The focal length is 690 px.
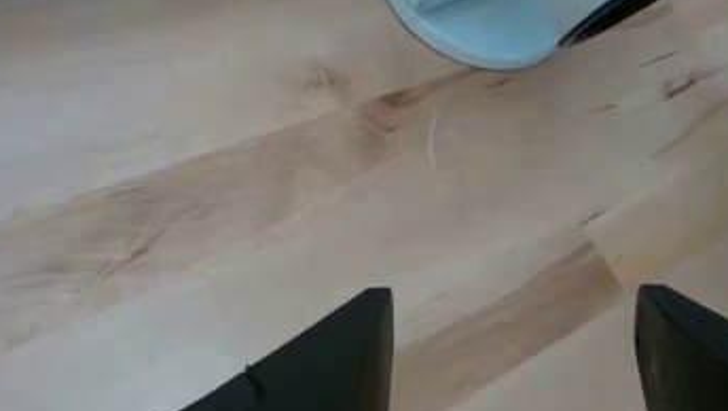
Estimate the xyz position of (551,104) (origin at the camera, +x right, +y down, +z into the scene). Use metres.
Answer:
(0.094, -0.050, 0.333)

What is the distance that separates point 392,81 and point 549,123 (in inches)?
3.13

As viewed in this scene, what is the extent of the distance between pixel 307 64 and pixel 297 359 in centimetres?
24.3

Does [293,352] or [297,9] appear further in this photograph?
[297,9]

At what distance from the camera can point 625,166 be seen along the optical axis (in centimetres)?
32.7

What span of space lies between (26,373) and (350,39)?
0.19 m

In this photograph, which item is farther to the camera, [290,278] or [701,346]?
[290,278]

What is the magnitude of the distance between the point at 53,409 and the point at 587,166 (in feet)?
0.78

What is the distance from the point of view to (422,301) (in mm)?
272

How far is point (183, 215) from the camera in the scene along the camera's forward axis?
267 mm

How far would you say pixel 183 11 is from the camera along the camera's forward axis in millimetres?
307

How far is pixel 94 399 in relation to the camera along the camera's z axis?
23.4cm

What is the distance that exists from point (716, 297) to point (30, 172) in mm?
293

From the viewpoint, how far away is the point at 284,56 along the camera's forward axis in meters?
0.31

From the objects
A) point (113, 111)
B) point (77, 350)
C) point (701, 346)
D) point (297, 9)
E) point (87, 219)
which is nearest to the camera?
point (701, 346)

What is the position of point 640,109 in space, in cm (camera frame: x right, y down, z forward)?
(14.6, -5.1, 34.6)

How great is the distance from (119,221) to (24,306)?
41mm

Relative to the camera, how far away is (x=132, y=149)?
27.4cm

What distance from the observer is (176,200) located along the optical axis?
26.9 cm

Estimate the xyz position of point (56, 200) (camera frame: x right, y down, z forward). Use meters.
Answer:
(-0.108, -0.002, 0.259)

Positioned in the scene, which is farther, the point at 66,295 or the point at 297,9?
the point at 297,9

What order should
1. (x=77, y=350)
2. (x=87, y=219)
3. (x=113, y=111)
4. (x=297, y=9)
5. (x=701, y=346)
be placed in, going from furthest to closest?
(x=297, y=9)
(x=113, y=111)
(x=87, y=219)
(x=77, y=350)
(x=701, y=346)

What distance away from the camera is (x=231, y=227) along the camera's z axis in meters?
0.27
